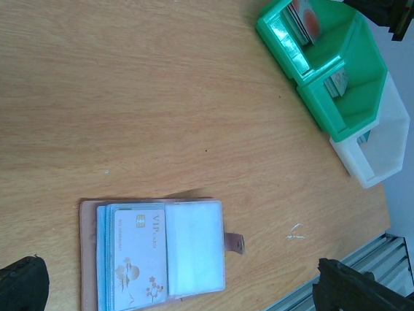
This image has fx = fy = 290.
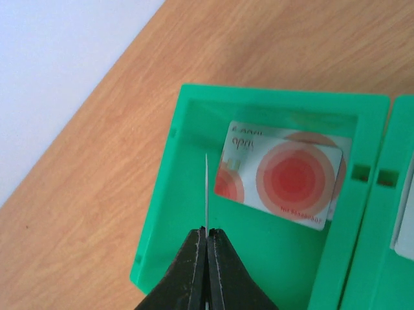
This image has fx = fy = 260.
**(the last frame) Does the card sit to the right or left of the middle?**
right

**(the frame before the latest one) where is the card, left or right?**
left

